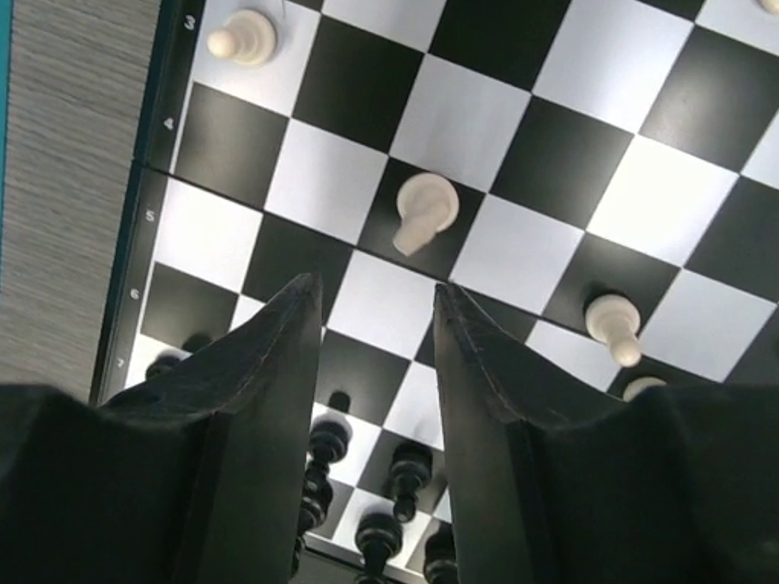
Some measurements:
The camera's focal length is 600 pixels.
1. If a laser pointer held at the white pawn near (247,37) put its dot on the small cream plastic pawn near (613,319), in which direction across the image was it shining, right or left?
right
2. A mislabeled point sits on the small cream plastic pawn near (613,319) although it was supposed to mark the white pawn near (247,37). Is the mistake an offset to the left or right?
right
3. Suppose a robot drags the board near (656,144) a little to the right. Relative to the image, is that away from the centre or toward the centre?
away from the centre
